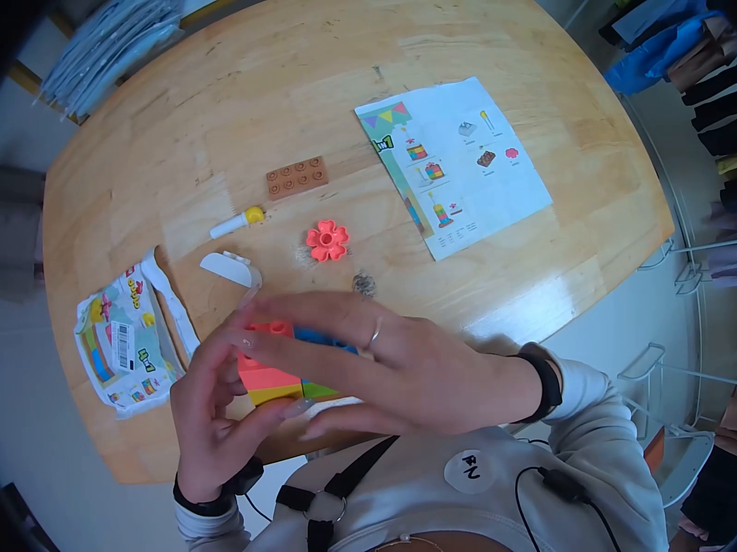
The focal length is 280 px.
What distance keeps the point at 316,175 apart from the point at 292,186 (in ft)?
0.09

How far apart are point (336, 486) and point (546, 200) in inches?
14.99

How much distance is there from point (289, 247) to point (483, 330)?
0.22m

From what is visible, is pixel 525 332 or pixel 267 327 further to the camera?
pixel 525 332

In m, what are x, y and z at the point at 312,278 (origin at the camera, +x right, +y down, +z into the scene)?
(-0.056, 0.002, 0.282)

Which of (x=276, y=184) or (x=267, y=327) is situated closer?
(x=267, y=327)

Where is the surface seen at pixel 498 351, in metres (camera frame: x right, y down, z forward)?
(0.145, 0.084, 0.284)

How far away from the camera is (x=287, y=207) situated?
0.944 ft

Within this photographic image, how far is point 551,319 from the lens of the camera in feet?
0.94

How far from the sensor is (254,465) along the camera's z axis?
21.4 cm

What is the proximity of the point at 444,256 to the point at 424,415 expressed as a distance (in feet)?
0.61

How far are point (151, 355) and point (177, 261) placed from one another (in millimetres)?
116

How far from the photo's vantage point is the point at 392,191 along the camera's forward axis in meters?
0.29

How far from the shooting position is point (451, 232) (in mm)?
289

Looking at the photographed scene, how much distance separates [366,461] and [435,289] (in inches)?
7.10

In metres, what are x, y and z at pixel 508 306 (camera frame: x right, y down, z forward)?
(0.154, 0.033, 0.284)

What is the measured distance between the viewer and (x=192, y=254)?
0.28m

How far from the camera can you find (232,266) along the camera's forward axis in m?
0.25

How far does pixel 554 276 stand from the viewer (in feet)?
0.95

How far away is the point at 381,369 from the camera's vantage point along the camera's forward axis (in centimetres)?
12.4
